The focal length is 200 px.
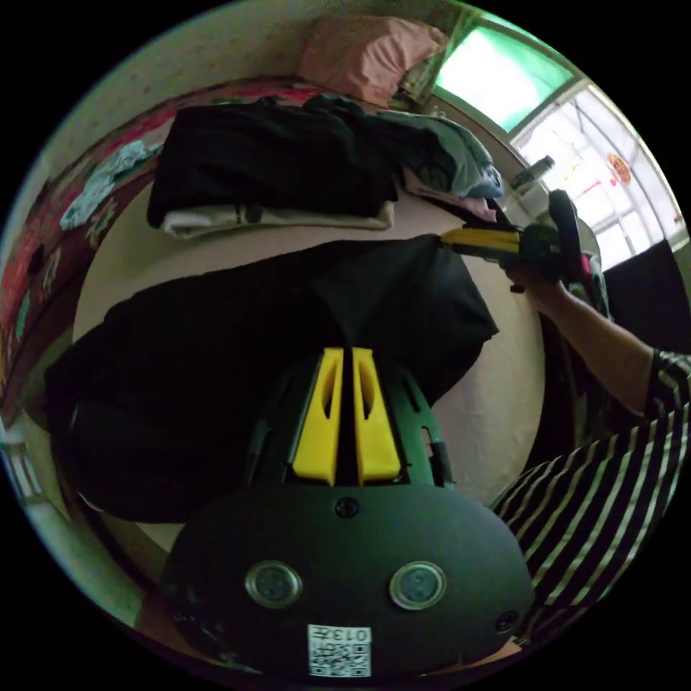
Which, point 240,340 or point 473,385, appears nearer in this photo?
point 240,340

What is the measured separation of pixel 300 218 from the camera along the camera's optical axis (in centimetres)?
24.9

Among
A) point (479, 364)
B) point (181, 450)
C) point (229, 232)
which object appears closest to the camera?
point (181, 450)

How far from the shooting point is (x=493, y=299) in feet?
1.213

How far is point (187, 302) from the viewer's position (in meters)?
0.176

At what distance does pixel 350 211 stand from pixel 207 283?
0.224 m

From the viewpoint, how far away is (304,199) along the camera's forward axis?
22.4 centimetres

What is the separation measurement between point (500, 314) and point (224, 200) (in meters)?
0.535

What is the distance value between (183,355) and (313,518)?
0.210 m

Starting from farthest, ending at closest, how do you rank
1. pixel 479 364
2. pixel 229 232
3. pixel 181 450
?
pixel 479 364, pixel 229 232, pixel 181 450

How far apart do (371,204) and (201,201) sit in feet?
0.776

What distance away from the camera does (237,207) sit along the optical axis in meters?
0.194

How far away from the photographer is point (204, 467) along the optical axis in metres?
0.157

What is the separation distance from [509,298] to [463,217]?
0.767 ft

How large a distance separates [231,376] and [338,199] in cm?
27.1

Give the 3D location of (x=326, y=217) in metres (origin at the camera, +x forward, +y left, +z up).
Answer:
(0.262, 0.033, 0.199)

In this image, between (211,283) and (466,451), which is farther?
(466,451)

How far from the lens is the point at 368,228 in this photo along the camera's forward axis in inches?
11.54

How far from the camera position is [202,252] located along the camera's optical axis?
208 mm

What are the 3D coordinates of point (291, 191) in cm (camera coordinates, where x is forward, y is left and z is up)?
(20.8, 7.4, 20.8)

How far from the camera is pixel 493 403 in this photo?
316mm

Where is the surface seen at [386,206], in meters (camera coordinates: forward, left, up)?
(0.276, -0.061, 0.234)
